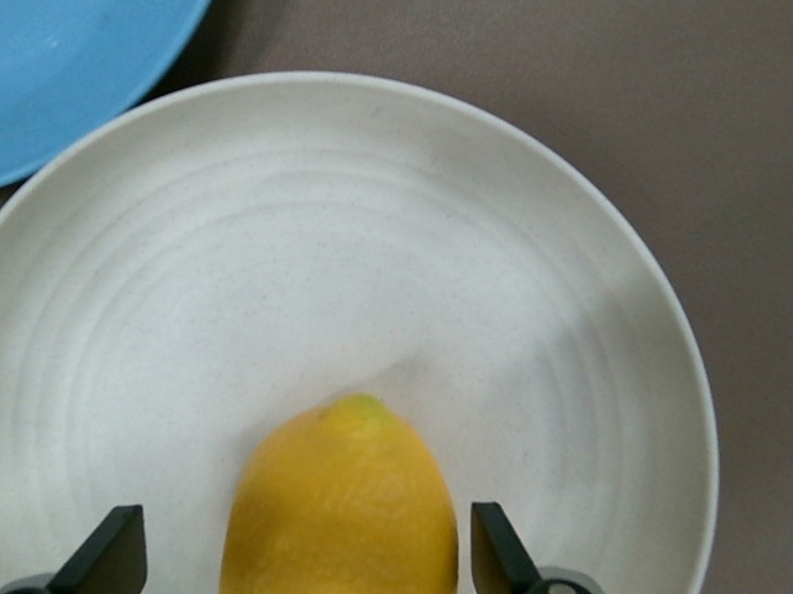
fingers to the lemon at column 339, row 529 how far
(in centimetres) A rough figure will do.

4

